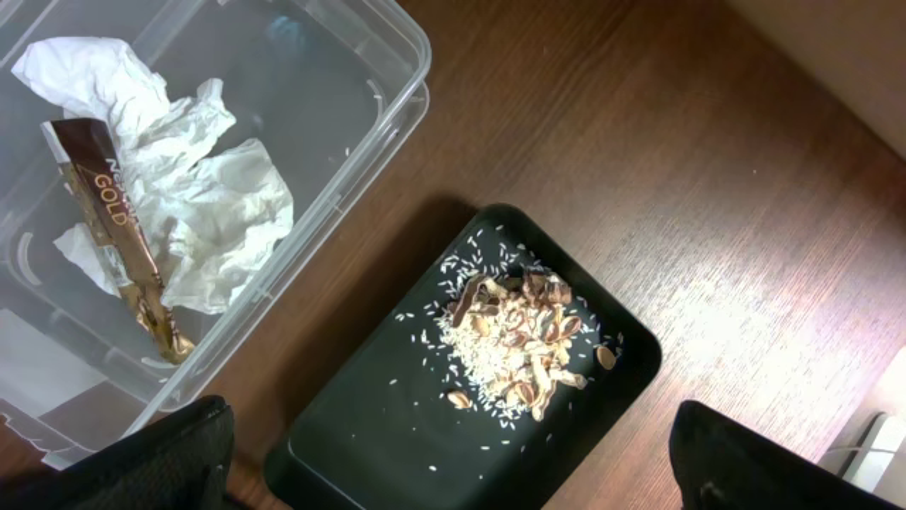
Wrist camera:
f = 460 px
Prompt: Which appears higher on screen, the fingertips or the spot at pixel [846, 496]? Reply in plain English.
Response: In the photo, the fingertips appear higher than the spot at pixel [846, 496].

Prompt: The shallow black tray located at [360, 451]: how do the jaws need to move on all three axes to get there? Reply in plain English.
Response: Along the gripper's own axes, the shallow black tray is offset from the fingertips by 2.9 in to the left, 8.9 in down and 7.7 in forward.

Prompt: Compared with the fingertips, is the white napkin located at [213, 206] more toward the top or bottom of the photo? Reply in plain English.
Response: The white napkin located at [213, 206] is closer to the top edge than the fingertips.

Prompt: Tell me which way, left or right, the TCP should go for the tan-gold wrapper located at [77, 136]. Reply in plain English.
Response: The tan-gold wrapper is positioned to the gripper's left.

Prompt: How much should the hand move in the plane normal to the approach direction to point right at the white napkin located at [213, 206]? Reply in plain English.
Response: Aligning the claw with the white napkin located at [213, 206] in gripper coordinates takes 6.7 in to the left and 1.3 in down.

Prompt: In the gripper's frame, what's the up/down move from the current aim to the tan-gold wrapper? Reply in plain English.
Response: The up/down move of the end effector in its own frame that lines it up with the tan-gold wrapper is 0.8 in up.

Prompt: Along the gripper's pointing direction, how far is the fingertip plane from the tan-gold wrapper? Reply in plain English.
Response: The axial distance from the jaws to the tan-gold wrapper is 8.2 in.

